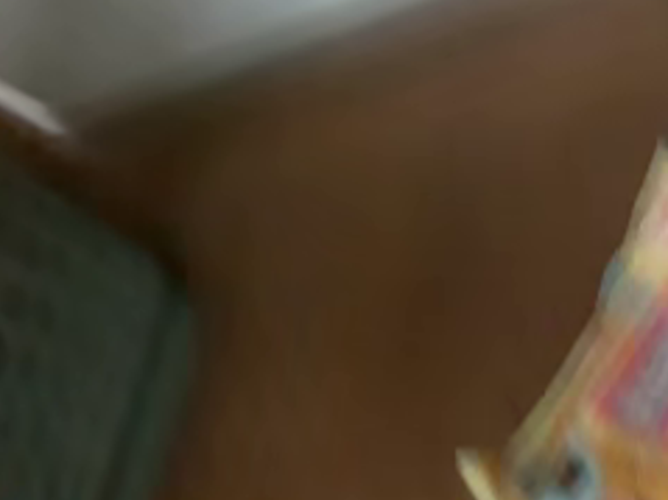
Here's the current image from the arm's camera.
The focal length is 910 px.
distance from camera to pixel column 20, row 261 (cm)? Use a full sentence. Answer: Pixel column 20, row 261 has a depth from the camera of 65.1 cm.
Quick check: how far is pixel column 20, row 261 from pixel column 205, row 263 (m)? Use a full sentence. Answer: Going straight from pixel column 20, row 261 to pixel column 205, row 263 covers 0.206 m.
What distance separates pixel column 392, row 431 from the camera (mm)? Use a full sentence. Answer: The camera sees pixel column 392, row 431 at a depth of 571 mm.
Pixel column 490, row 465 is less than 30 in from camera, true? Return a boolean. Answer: true
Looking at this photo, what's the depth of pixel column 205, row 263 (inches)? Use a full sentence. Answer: Pixel column 205, row 263 lies at roughly 32.9 in from the camera.
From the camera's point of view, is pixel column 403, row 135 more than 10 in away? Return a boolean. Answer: true
